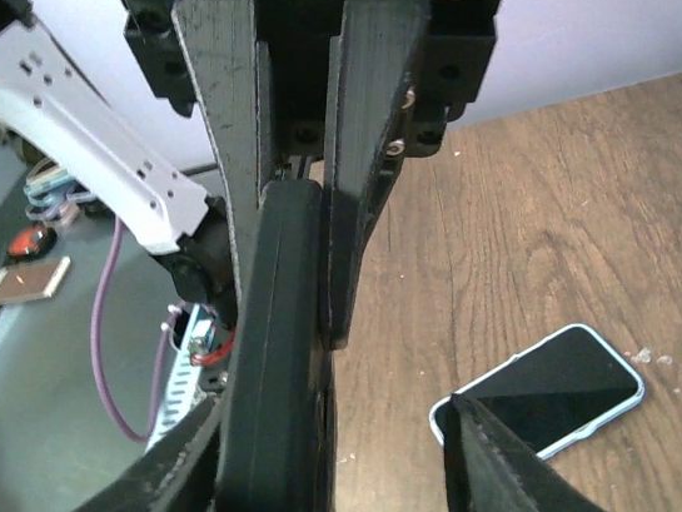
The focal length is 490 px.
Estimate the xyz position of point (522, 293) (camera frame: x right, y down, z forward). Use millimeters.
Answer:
(168, 35, 451)

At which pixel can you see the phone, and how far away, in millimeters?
(554,389), 376 millimeters

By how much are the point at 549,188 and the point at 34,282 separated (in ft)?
2.455

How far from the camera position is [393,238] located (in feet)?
1.817

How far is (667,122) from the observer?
1.696 feet

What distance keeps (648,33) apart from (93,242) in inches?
33.13

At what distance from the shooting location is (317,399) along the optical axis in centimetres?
7.7

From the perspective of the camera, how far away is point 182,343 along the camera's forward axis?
0.565 metres

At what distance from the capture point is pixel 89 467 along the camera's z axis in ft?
1.657

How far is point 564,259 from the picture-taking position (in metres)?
0.457

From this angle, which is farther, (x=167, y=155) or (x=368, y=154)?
(x=167, y=155)

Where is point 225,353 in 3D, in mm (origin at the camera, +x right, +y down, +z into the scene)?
(-122, 104, 520)

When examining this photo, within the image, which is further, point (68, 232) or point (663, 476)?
point (68, 232)

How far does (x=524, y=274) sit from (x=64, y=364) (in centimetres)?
56.4

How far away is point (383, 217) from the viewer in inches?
22.92

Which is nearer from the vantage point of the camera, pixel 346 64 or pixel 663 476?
pixel 346 64

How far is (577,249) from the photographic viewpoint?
0.458 metres

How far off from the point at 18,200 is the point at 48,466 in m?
3.106
